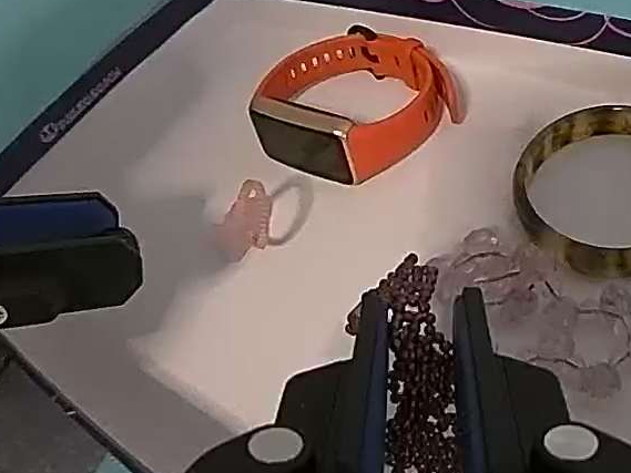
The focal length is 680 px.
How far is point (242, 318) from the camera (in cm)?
19.6
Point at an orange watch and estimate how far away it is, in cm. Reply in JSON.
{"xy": [309, 139], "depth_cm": 21.7}
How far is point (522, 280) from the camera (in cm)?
17.6
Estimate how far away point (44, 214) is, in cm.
16.3
